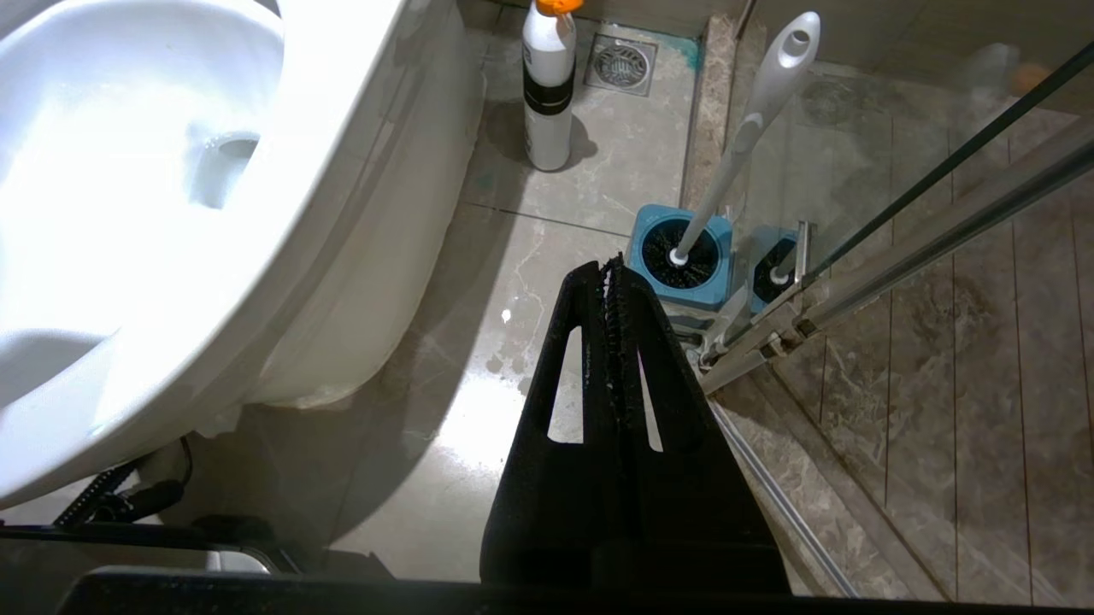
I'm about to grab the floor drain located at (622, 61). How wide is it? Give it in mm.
roughly 97 mm
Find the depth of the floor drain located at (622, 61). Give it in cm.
The floor drain located at (622, 61) sits about 83.0 cm away.
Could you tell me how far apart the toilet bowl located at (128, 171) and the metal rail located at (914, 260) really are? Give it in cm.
roughly 59.4 cm
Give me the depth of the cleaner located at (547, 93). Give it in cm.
About 61.7 cm from the camera.
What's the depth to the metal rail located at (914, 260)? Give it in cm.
About 25.9 cm.
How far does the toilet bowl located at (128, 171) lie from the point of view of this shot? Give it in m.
It's 0.485 m away.
